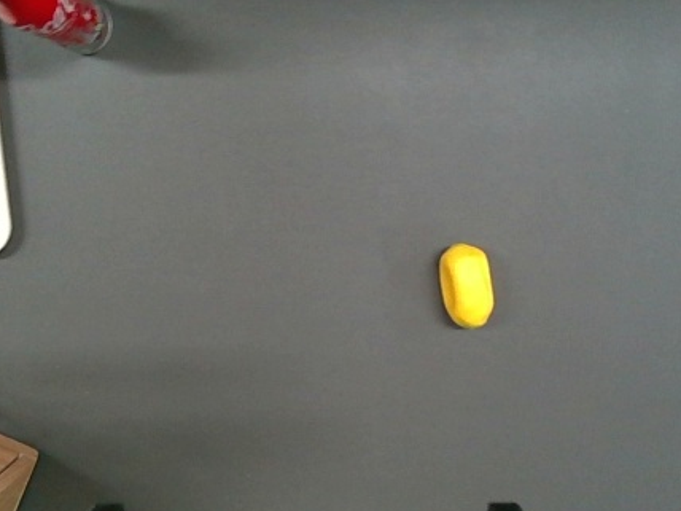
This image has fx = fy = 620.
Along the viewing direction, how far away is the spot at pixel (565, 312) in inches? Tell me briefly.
About 24.4 inches.
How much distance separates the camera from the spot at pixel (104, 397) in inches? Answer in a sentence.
That's 24.5 inches.
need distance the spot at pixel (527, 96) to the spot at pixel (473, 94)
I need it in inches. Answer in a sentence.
That's roughly 2.0 inches.
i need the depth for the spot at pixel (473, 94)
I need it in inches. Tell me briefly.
Roughly 23.2 inches.
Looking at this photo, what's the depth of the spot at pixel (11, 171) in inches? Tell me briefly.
Looks like 23.2 inches.
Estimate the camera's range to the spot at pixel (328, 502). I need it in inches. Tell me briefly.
Approximately 25.3 inches.
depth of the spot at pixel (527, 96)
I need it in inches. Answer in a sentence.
I'd estimate 23.3 inches.
